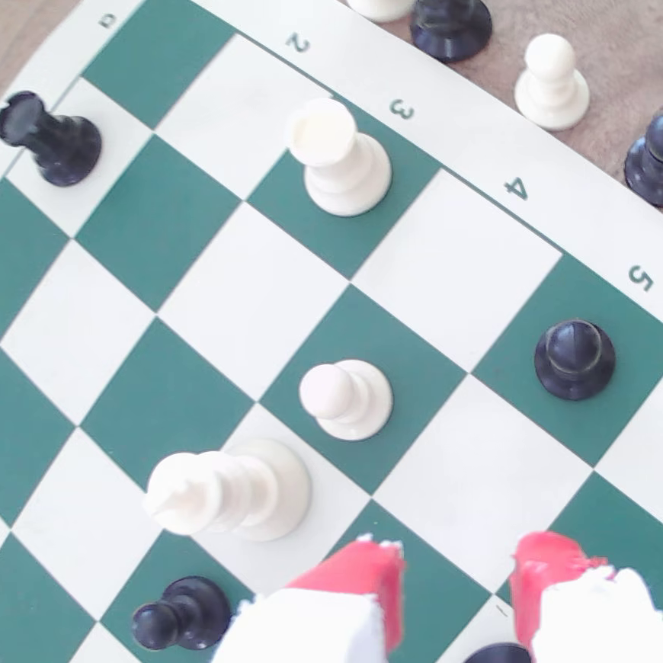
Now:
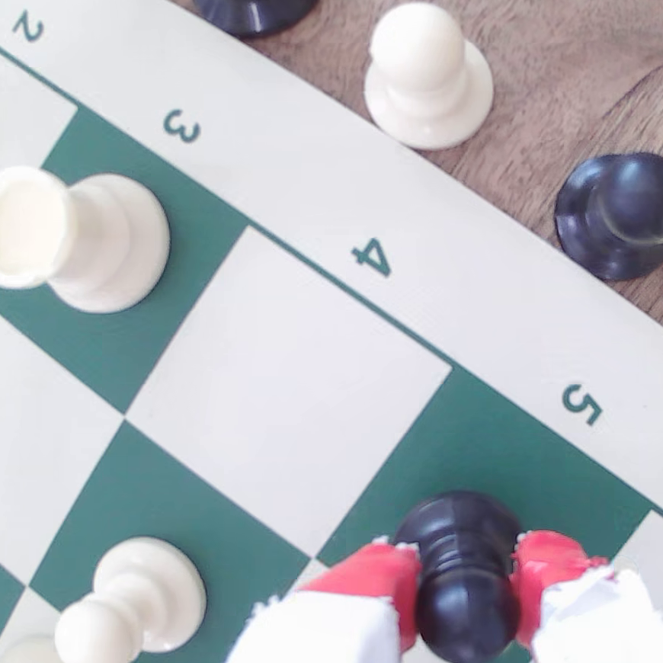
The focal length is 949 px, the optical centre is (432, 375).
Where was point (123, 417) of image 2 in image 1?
[349, 282]
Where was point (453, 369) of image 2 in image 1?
[563, 254]
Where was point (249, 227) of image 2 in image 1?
[442, 169]
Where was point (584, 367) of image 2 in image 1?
[642, 257]
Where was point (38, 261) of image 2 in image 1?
[330, 148]
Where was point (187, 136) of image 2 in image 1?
[405, 115]
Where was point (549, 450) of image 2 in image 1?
[621, 305]
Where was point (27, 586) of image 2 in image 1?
[257, 402]
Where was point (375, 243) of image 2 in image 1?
[518, 180]
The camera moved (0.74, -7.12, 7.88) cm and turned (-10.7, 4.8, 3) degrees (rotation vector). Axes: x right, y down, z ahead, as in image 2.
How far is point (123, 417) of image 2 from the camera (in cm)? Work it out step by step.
In image 1: (349, 282)
Lens distortion: too large to triangulate
Depth ≈ 14.4 cm
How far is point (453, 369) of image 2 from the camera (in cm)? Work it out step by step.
In image 1: (563, 254)
Lens distortion: small
Corrected for the turn = (563, 254) rotated by (10.7, -4.8, -3) degrees = (475, 64)
Disparity in y = 64 - 369 = -305 px
Pixels from centre = 64 - 375 = -311 px
Depth = (focal length · move down - pixels from centre · move ahead) / disparity = (949 · (-7.12) - (-311) · 7.88) / (-305) = (-6756.88 - (-2450.68)) / (-305) = -4306.2 / (-305) = 14.1 cm
